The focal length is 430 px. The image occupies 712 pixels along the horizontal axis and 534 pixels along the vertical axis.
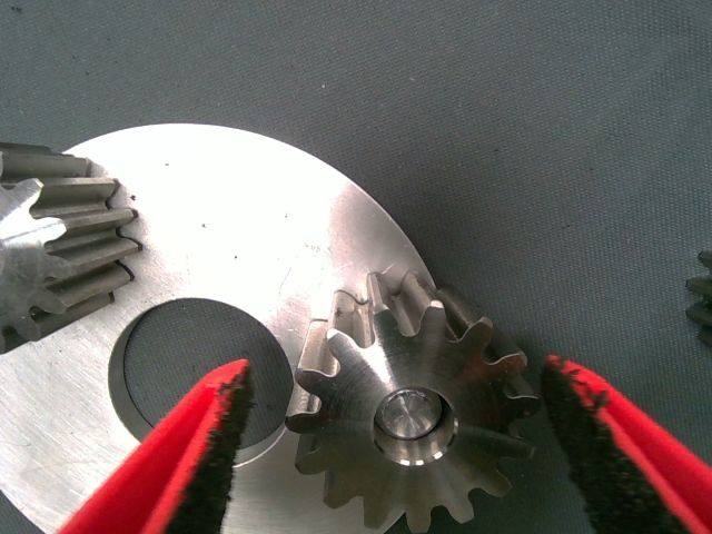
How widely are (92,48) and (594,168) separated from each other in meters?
0.134

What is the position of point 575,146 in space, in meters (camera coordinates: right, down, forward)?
(0.057, -0.031, 0.112)

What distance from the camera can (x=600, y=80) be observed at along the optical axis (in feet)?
0.360

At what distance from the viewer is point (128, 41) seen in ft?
0.352

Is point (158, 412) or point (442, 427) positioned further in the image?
point (158, 412)

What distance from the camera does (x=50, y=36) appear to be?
10.7 cm

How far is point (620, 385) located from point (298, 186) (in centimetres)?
10.9

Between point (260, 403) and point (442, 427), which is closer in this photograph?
point (442, 427)

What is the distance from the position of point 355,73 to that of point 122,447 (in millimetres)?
120

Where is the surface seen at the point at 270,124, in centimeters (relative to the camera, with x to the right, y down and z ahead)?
(-2.4, -3.6, 11.0)

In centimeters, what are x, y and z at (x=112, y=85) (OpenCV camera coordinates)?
(-6.4, -4.5, 10.9)

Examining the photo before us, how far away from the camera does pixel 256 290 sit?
0.365 feet

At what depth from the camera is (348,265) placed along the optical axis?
0.363ft

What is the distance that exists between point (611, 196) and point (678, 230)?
0.022 meters

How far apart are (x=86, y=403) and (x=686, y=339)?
17.1 centimetres

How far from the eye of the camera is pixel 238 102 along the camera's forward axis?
109 mm

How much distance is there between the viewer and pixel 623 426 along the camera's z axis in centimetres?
7.3

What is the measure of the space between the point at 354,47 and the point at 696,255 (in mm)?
110

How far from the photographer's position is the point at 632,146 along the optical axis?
113 mm

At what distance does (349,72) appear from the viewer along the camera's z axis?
4.29 inches

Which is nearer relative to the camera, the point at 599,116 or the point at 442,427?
the point at 442,427
